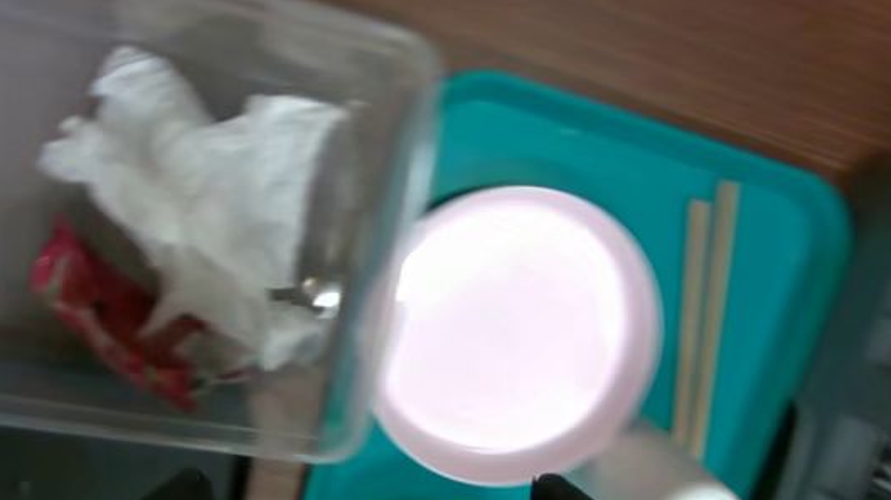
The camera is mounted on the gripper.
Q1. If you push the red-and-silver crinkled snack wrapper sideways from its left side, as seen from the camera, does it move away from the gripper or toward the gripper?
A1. toward the gripper

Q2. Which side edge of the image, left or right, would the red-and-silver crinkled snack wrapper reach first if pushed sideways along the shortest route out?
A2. left

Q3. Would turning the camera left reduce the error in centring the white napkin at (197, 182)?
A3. yes

